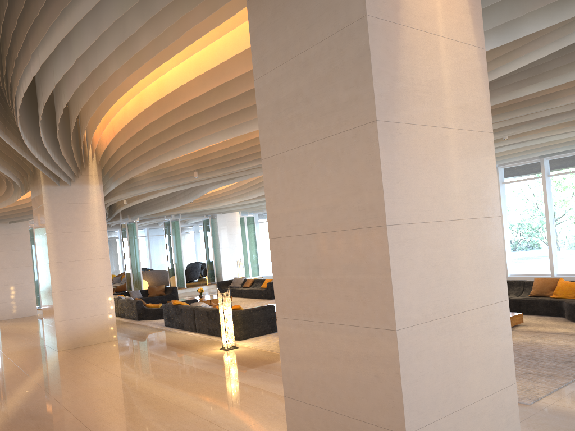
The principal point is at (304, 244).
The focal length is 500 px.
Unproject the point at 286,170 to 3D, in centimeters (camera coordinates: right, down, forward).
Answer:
(-13, -54, 368)

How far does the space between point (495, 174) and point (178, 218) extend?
67.8 ft

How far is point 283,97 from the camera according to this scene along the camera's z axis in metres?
3.63

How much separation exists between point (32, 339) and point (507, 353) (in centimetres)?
1244

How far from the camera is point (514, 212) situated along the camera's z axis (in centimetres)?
1480

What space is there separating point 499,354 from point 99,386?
19.3ft

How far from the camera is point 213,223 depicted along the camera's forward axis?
24.0 metres

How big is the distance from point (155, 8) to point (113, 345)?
842cm

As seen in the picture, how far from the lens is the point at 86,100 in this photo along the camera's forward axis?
599 cm

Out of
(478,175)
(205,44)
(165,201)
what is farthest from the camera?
(165,201)

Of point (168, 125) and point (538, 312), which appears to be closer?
point (168, 125)

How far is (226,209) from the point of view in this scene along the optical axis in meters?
22.2

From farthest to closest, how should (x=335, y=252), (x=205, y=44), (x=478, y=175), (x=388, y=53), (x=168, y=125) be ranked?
(x=168, y=125)
(x=205, y=44)
(x=478, y=175)
(x=335, y=252)
(x=388, y=53)

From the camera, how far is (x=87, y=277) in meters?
11.0

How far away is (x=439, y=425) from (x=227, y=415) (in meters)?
2.98

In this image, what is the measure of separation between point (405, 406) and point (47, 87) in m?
4.75

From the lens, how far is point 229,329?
904 centimetres

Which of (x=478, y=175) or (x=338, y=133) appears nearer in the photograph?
(x=338, y=133)

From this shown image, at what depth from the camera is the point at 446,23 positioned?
11.2 ft

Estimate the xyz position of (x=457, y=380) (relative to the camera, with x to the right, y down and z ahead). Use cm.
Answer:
(101, 90, 328)

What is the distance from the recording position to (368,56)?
2.95 m

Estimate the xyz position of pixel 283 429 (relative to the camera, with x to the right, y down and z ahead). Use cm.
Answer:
(-21, 183, 491)

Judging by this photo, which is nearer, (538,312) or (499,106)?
(499,106)
